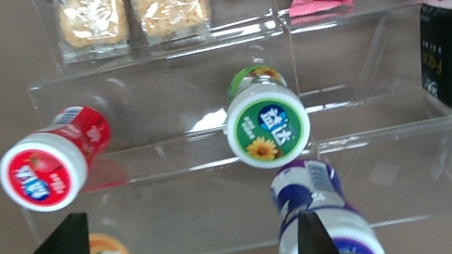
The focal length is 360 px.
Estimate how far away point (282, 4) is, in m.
0.352
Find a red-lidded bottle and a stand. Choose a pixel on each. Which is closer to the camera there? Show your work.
Red-lidded bottle: pixel (47, 167), depth ~ 24.3 cm
Stand: pixel (196, 176), depth ~ 36.1 cm
Depths: 24.3 < 36.1
Answer: red-lidded bottle
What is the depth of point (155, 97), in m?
0.399
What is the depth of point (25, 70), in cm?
39.7
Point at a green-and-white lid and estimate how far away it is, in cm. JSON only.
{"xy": [268, 126], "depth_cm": 23.1}
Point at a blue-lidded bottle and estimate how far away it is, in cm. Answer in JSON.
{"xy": [346, 226], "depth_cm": 18.3}
